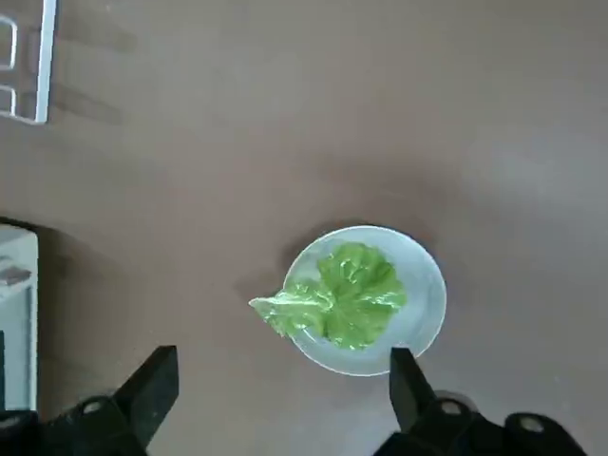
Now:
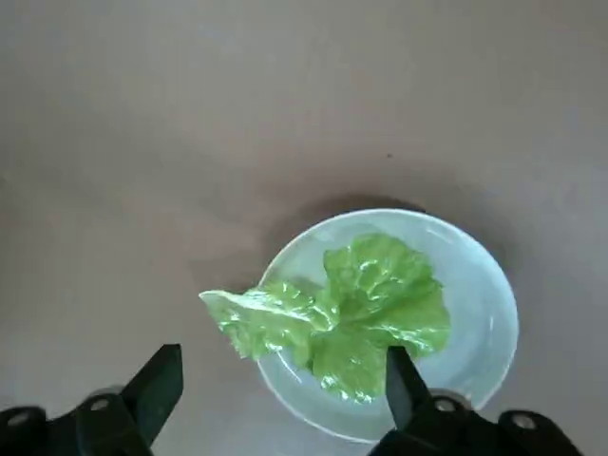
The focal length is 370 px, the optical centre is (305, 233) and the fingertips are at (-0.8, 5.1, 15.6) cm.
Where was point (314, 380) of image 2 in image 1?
[330, 342]
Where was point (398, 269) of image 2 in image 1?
[363, 261]
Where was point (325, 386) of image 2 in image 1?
[337, 344]
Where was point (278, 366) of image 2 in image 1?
[305, 337]
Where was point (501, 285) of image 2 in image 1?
[428, 260]
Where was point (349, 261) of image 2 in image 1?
[333, 263]
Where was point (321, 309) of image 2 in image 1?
[322, 295]
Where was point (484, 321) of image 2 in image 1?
[426, 284]
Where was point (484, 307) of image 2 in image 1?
[423, 274]
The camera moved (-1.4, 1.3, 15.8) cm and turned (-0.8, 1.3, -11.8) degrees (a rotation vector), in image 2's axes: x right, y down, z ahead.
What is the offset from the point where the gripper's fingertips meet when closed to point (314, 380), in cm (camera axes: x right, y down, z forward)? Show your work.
In image 1: (330, 342)
Lens distortion: small
Without the rotation = (330, 342) rotated by (0.8, -1.3, 11.8) degrees = (299, 338)
Disparity in y = 338 − 380 = -42 px
Pixels from centre = 338 − 233 = 105 px
Depth = (focal length × move down − pixels from centre × move ahead) / disparity = (370 × 1.3 − 105 × 15.8) / (-42) = (481 − 1659) / (-42) = -1178 / (-42) = 28.0 cm
Right of the camera = (x − centre x) × depth / focal length = (314 − 305) × 28.0 / 370 = 0.7 cm
Down from the camera = (y − centre y) × depth / focal length = (380 − 233) × 28.0 / 370 = 11.1 cm
Offset = (right, down, depth) − fingertips = (0.7, 11.1, 28.0) − (-0.8, 5.1, 15.6) = (1.5, 6.0, 12.4) cm
If I closed now, would that point be between the fingertips? no
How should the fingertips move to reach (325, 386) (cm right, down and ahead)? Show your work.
In image 1: (337, 344)
Lens distortion: small
Without the rotation = (337, 344) rotated by (0.8, -1.3, 11.8) degrees = (306, 342)
Disparity in y = 342 − 386 = -44 px
Pixels from centre = 342 − 233 = 109 px
Depth = (focal length × move down − pixels from centre × move ahead) / disparity = (370 × 1.3 − 109 × 15.8) / (-44) = (481 − 1722.2) / (-44) = -1241.2 / (-44) = 28.2 cm
Right of the camera = (x − centre x) × depth / focal length = (325 − 305) × 28.2 / 370 = 1.5 cm
Down from the camera = (y − centre y) × depth / focal length = (386 − 233) × 28.2 / 370 = 11.7 cm
Offset = (right, down, depth) − fingertips = (1.5, 11.7, 28.2) − (-0.8, 5.1, 15.6) = (2.3, 6.6, 12.6) cm
If I closed now, would that point be between the fingertips? no
